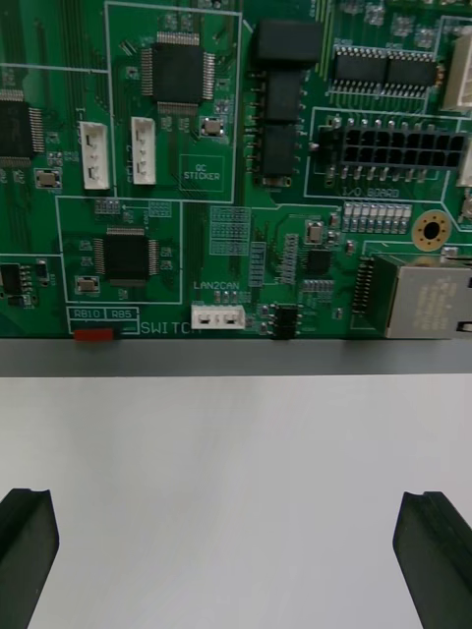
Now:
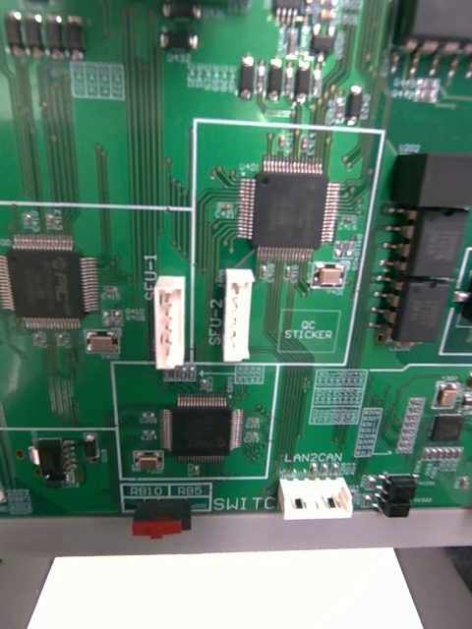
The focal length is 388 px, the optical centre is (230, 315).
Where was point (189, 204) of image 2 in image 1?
[106, 68]
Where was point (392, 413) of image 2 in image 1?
[274, 247]
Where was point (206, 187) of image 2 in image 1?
[117, 54]
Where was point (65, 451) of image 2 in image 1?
[22, 274]
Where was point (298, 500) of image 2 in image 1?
[205, 321]
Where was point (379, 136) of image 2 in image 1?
[237, 17]
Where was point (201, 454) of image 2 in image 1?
[127, 278]
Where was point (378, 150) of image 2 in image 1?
[238, 28]
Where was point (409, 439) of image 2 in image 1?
[290, 271]
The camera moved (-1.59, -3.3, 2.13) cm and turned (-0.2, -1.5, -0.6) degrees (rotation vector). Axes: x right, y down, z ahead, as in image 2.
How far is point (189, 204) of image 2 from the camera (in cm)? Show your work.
In image 1: (106, 68)
Lens distortion: small
Without the rotation = (106, 68) rotated by (0.2, 1.5, 0.6) degrees = (119, 67)
Shift in y = 67 − 204 = -137 px
Pixels from centre = 67 − 315 = -248 px
Depth = (focal length × move down − pixels from centre × move ahead) ÷ shift = (388 × (-3.3) − (-248) × 2.13) ÷ (-137) = (-1280.4 − (-528.24)) ÷ (-137) = -752.16 ÷ (-137) = 5.5 cm
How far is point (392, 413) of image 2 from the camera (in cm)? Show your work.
In image 1: (274, 247)
Lens distortion: small
Without the rotation = (274, 247) rotated by (0.2, 1.5, 0.6) degrees = (285, 246)
Shift in y = 246 − 413 = -167 px
Pixels from centre = 246 − 315 = -69 px
Depth = (focal length × move down − pixels from centre × move ahead) ÷ shift = (388 × (-3.3) − (-69) × 2.13) ÷ (-167) = (-1280.4 − (-146.97)) ÷ (-167) = -1133.43 ÷ (-167) = 6.8 cm
